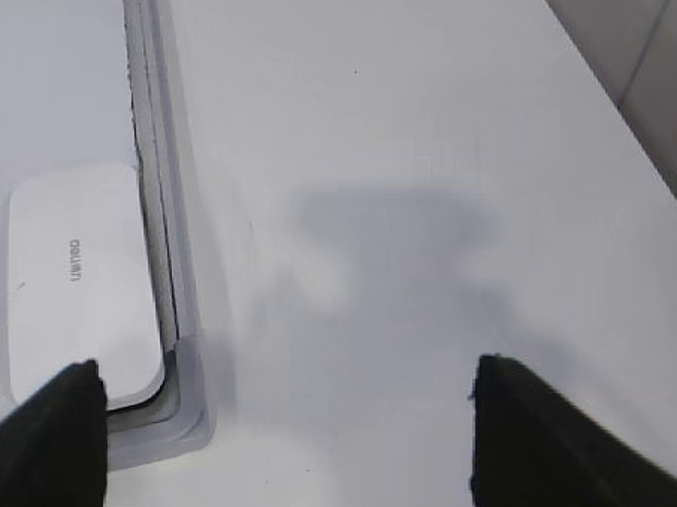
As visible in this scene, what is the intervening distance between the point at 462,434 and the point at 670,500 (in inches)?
9.43

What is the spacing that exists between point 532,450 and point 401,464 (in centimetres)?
21.8

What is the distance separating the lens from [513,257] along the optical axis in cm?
36.9

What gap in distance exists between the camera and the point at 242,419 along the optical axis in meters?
0.31

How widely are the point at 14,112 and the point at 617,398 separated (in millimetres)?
345

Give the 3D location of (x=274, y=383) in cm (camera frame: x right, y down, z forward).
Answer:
(-2.8, 5.7, 32.2)

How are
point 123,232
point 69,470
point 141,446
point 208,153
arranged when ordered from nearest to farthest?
point 69,470
point 141,446
point 123,232
point 208,153

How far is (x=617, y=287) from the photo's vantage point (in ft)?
1.19

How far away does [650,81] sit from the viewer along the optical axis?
51.1cm

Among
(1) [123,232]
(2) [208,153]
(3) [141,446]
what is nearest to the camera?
(3) [141,446]

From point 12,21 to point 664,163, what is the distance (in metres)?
0.43

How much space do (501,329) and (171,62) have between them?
25.3cm

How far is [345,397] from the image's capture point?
0.32 meters

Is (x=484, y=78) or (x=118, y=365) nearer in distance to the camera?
(x=118, y=365)

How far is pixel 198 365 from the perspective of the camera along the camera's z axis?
317 mm

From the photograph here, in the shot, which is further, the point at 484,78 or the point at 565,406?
the point at 484,78

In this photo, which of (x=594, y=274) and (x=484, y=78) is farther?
(x=484, y=78)

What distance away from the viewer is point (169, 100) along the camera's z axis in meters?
0.42

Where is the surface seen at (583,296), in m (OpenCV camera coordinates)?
(0.116, 0.021, 0.358)

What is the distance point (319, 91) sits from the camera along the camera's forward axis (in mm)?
433

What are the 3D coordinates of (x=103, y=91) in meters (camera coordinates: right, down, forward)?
(-0.136, -0.094, 0.418)

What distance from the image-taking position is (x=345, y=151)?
406mm

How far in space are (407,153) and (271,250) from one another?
3.91 inches
